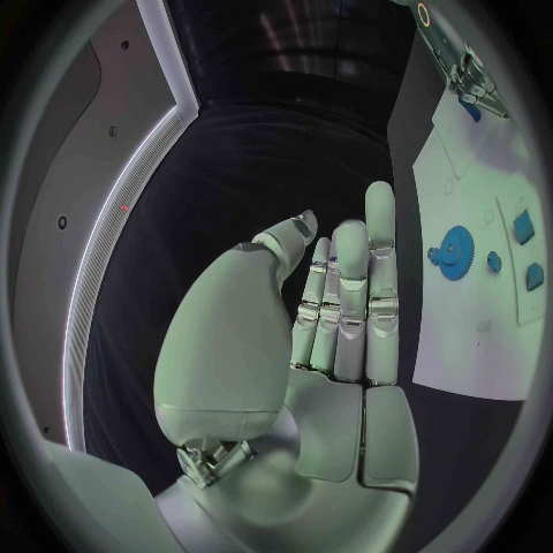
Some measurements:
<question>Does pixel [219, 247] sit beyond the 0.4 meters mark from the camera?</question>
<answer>yes</answer>
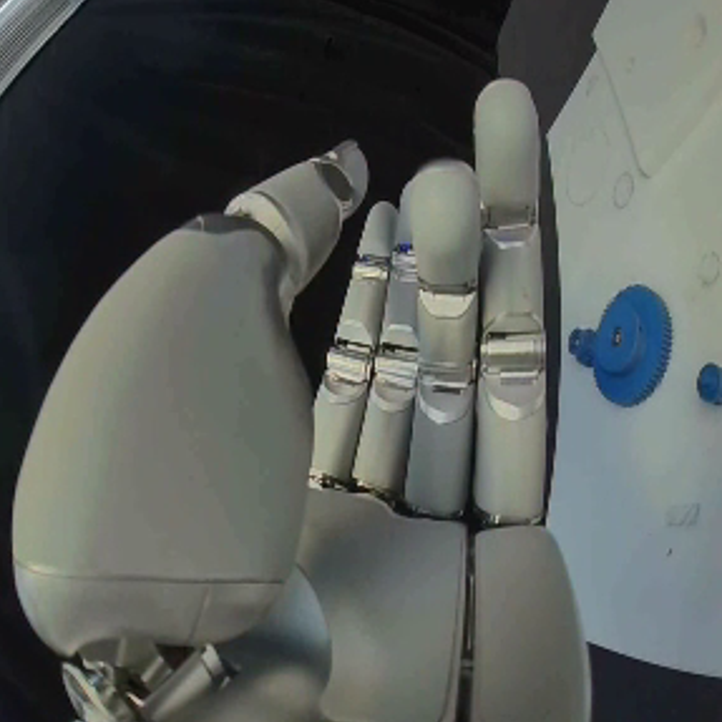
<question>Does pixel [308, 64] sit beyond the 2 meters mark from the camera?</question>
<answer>no</answer>
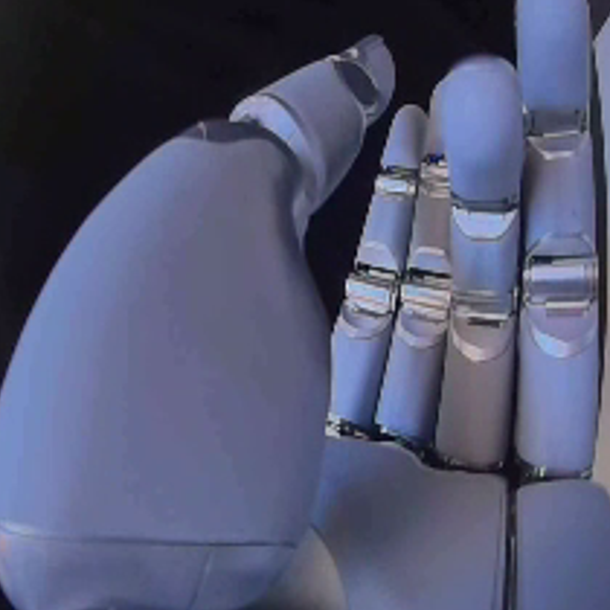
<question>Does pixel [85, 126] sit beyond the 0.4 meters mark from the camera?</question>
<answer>yes</answer>
